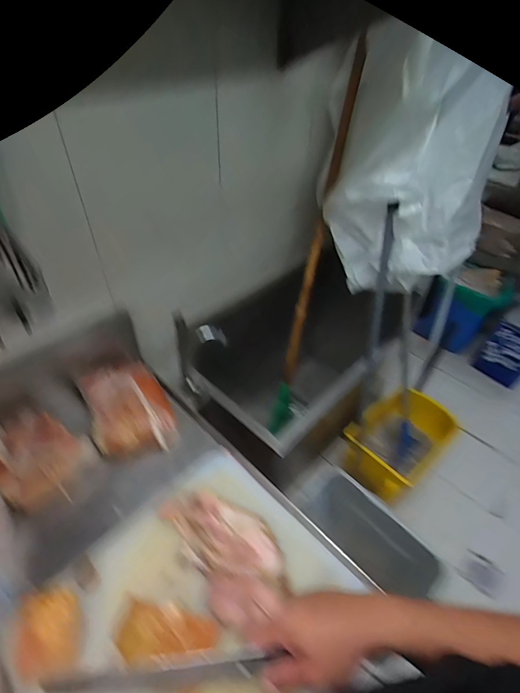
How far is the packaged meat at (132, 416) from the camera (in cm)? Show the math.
Edges: (108, 365), (134, 455)
Physical span ≈ 18.4 cm
Apparent span = √((134 - 108)² + (455 - 365)²) = 94 px
Focal length ≈ 370 px
Depth = focal length · physical span / apparent span = 370 · 18.4 / 94 = 72.4 cm
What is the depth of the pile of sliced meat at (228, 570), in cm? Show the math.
Edges: (193, 491), (262, 623)
Physical span ≈ 22.4 cm
Apparent span = √((262 - 193)² + (623 - 491)²) = 149 px
Depth = focal length · physical span / apparent span = 370 · 22.4 / 149 = 55.6 cm
